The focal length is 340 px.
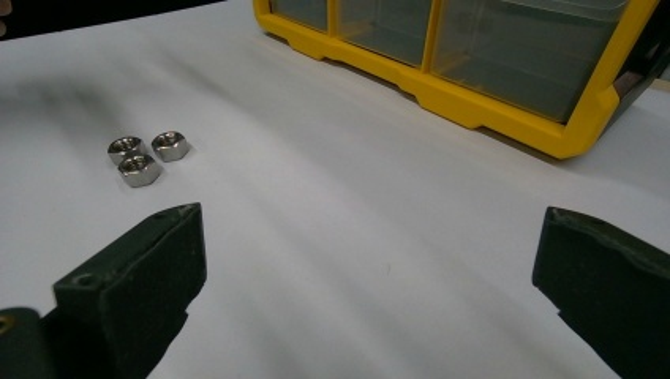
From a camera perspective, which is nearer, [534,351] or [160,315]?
[160,315]

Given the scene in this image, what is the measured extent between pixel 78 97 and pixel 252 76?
165mm

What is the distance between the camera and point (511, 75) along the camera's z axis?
243mm

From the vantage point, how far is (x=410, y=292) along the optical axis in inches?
6.53

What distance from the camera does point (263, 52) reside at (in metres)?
0.401

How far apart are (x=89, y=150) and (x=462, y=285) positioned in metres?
0.277

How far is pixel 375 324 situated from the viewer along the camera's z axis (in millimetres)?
155

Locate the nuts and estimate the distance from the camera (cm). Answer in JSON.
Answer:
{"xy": [143, 160], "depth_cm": 23.1}

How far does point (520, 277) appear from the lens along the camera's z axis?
17.1cm

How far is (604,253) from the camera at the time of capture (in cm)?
7.0

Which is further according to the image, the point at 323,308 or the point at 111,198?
the point at 111,198

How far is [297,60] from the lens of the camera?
14.98 inches

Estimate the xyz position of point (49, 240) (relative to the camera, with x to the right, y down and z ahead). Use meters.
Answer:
(-0.163, 0.029, 0.195)

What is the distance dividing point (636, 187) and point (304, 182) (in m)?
0.214

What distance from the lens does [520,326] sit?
152 mm

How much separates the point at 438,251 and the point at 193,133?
0.207m

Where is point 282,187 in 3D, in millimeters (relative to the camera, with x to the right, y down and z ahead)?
(-34, -2, 225)

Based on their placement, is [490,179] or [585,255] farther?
[490,179]
